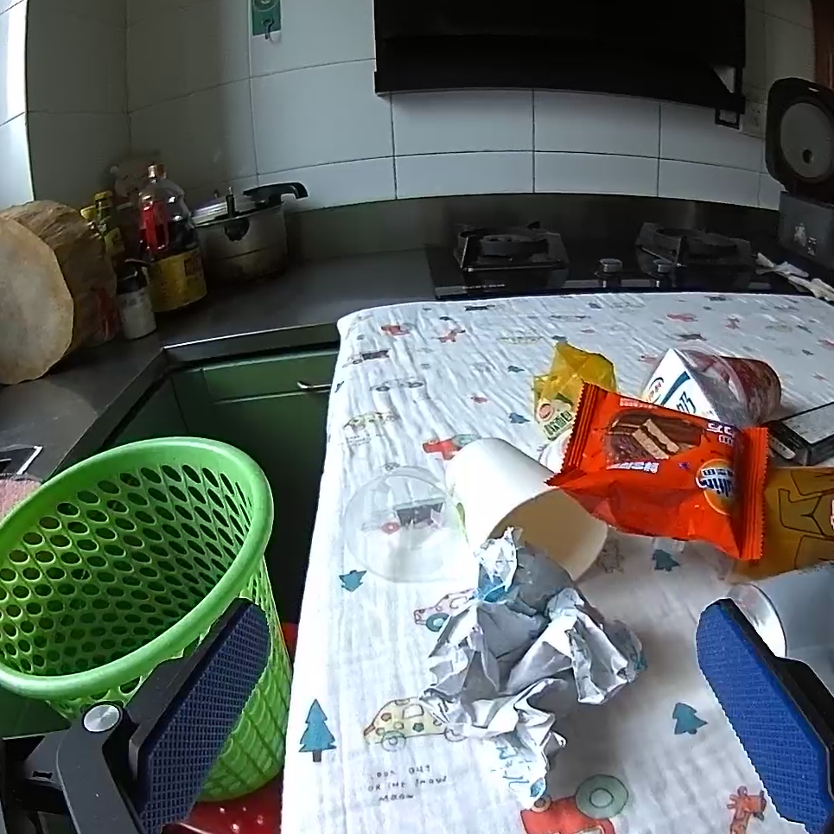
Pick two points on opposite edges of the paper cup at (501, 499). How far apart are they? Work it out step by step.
Real size ~ 10.0 cm
Edges: (455, 455), (579, 576)
Size in the image = sqrt((579 - 455)**2 + (576 - 455)**2) = 173 px
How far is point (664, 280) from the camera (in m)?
0.91
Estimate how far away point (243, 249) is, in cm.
93.5
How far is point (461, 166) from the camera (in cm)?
111.4
